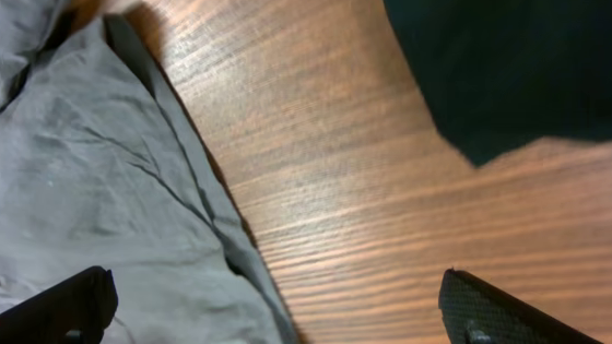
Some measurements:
The horizontal direction the grey cloth @ (75,185) must move in the image to reach the black cloth @ (461,21) is right.
the grey cloth @ (75,185) is the destination; in depth from the camera, the black cloth @ (461,21) goes farther
The vertical direction in the image that takes the gripper away from the black cloth @ (461,21) is down.
In this shot, the vertical image direction of the black cloth @ (461,21) with respect to the grey cloth @ (75,185) is up.
